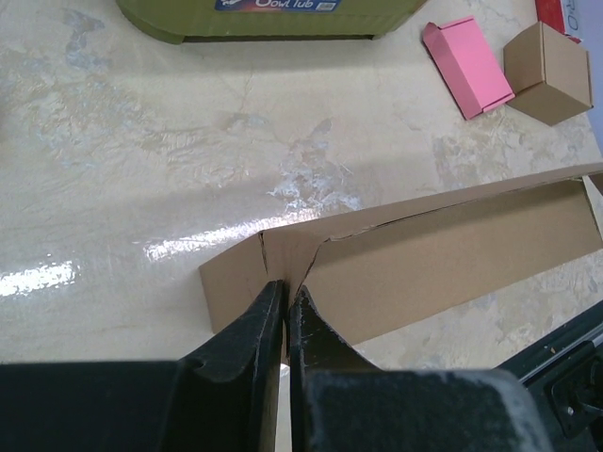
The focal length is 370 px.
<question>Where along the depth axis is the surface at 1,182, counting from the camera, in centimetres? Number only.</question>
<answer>27.6</answer>
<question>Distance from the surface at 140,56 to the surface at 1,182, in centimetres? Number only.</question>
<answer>15.9</answer>
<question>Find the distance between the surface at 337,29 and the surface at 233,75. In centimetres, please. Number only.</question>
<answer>12.7</answer>
